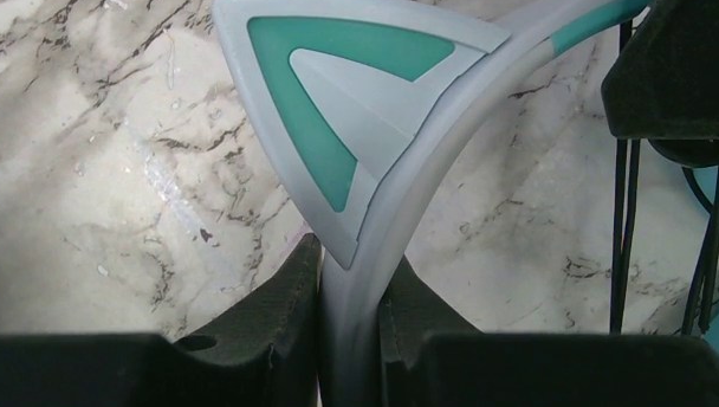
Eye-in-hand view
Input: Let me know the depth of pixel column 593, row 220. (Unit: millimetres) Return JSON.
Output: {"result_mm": 186}
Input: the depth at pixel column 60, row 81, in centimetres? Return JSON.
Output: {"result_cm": 17.5}
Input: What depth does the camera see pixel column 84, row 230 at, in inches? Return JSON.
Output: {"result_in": 7.2}
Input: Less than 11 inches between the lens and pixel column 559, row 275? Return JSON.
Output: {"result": true}
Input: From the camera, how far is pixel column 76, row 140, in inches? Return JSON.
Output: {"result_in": 7.0}
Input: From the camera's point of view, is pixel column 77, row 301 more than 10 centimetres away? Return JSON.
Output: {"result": true}
